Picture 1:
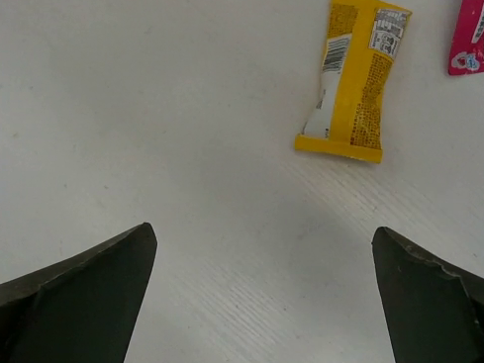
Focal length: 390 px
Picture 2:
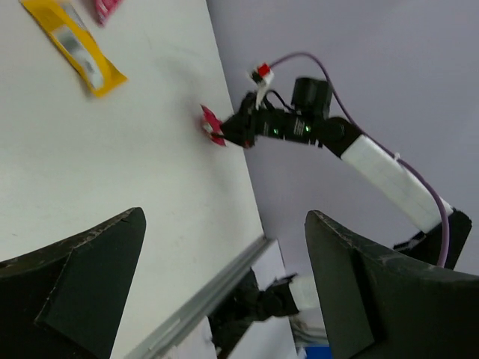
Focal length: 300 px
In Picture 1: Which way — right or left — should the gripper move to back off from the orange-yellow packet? Left.
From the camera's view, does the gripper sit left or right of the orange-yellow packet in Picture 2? Right.
